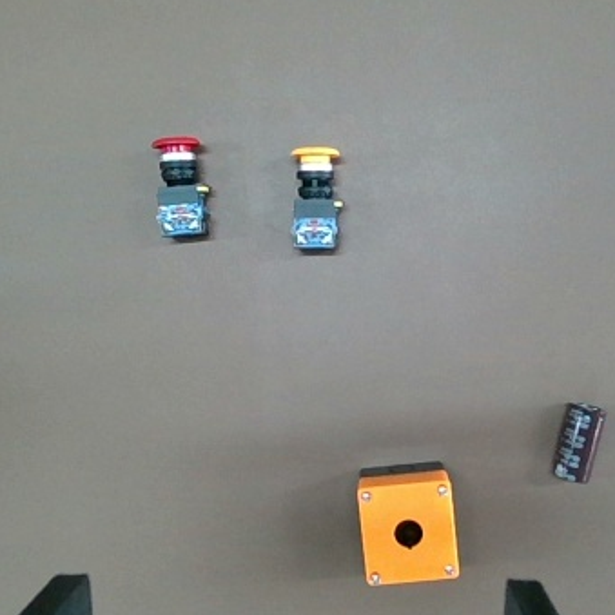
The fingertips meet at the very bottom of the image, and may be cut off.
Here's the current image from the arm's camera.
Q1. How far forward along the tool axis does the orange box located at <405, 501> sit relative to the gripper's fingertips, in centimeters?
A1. About 36 cm

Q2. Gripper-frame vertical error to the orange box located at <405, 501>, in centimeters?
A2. Down 11 cm

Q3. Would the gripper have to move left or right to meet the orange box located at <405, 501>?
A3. Right

